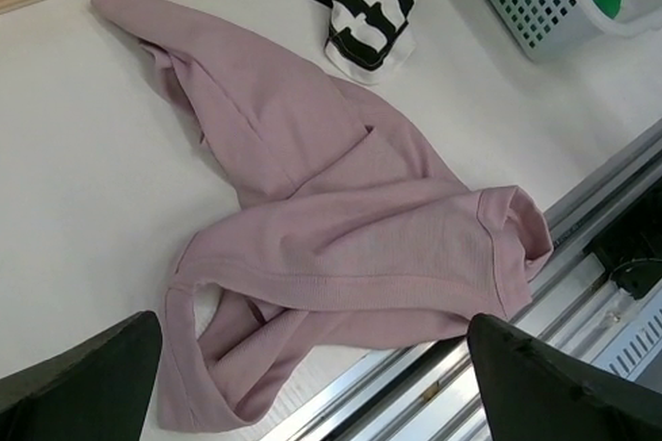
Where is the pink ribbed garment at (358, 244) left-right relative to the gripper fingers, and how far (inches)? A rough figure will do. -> 1 right
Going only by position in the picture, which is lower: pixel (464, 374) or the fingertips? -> pixel (464, 374)
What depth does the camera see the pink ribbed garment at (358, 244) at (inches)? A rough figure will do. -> 15
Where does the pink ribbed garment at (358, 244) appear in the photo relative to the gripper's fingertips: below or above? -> above
